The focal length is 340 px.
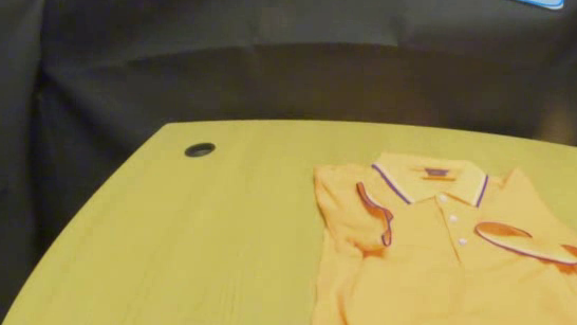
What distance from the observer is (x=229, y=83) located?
764mm

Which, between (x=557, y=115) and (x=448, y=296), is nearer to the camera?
(x=448, y=296)

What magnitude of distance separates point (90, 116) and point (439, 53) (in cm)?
90.7

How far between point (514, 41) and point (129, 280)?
0.83 meters

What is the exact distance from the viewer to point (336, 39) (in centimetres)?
67.1

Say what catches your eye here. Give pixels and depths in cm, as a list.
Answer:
- shirt (442,282): 30.3 cm

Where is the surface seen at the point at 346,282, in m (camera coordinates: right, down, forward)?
(0.055, 0.135, 0.315)

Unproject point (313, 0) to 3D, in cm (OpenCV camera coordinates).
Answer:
(3.0, -38.9, 64.0)

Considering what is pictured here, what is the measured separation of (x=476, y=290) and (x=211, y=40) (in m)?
0.74

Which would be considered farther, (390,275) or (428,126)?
(428,126)

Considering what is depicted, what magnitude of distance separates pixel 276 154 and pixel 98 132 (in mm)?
604

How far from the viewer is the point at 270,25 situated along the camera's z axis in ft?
2.24

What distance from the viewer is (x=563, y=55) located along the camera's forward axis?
21.48 inches

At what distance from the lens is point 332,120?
0.76 m

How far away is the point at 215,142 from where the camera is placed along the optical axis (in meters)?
0.70

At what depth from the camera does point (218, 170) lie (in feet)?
1.90

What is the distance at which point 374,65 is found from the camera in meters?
0.68

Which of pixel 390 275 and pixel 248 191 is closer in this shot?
pixel 390 275
